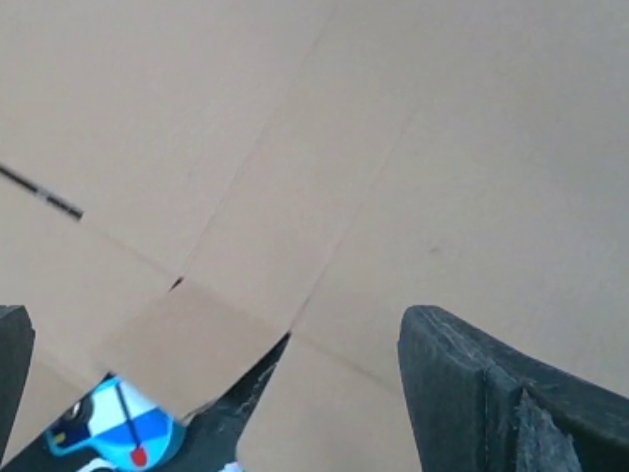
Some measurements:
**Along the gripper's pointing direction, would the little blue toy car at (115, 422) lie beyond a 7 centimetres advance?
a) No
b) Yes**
a

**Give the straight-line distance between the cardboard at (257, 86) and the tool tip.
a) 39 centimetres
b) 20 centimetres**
b

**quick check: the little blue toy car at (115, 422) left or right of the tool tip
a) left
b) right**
a

